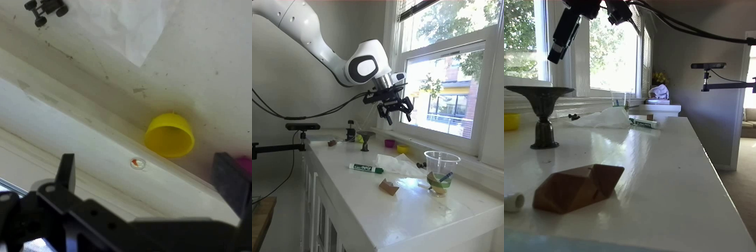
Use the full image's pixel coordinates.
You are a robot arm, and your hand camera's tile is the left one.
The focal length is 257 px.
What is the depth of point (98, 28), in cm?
26.7
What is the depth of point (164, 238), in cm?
8.4
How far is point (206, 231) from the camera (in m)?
0.09
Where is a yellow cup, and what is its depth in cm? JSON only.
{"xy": [170, 136], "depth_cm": 33.4}
